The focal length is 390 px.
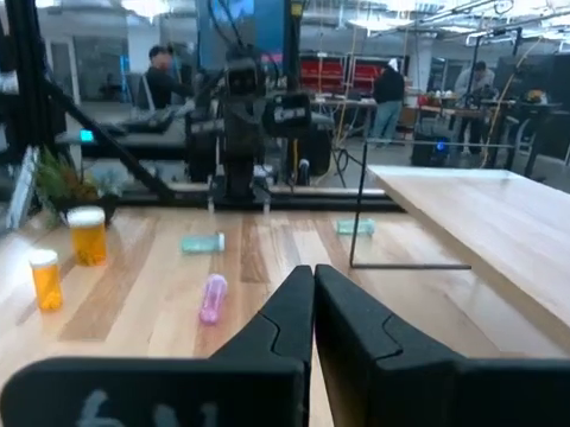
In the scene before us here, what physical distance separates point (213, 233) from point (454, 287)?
37.1 centimetres

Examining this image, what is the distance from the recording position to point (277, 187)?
0.85 metres

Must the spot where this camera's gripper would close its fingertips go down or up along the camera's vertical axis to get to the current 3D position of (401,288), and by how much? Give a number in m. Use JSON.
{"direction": "down", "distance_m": 0.078}

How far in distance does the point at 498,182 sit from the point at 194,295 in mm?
380

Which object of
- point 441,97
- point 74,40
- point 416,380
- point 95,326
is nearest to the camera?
point 416,380

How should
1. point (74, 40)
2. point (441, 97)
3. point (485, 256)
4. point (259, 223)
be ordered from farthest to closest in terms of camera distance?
point (441, 97)
point (74, 40)
point (259, 223)
point (485, 256)

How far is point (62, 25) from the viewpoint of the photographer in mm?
3538

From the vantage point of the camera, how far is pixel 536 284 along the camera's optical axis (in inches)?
8.49

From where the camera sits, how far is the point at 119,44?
3.59 m

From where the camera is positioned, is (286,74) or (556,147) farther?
(556,147)

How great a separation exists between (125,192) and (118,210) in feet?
0.17

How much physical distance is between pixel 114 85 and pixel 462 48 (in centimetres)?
360.2

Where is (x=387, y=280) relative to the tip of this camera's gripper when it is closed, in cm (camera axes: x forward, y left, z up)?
(41.3, -13.0, -7.1)

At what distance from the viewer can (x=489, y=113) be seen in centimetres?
428.3

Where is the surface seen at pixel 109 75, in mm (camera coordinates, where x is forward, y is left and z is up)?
(3643, 1678, 1322)

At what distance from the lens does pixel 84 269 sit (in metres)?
0.50

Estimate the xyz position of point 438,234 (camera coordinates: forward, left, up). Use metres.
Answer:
(0.300, -0.118, -0.016)

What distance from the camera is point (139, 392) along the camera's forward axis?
0.116ft

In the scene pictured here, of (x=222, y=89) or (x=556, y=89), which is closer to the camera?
(x=222, y=89)

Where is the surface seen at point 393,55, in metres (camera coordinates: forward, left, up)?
(4.090, -1.142, 1.670)

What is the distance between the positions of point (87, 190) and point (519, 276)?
58.1 cm

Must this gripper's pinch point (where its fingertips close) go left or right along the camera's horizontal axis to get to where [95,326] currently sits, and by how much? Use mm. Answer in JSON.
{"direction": "left", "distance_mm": 201}

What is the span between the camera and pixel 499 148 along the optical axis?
4.33 meters

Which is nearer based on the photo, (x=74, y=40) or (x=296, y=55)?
(x=296, y=55)

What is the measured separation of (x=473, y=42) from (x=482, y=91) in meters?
0.54

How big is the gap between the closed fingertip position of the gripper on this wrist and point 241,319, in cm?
32.6

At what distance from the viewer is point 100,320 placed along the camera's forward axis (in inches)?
15.63
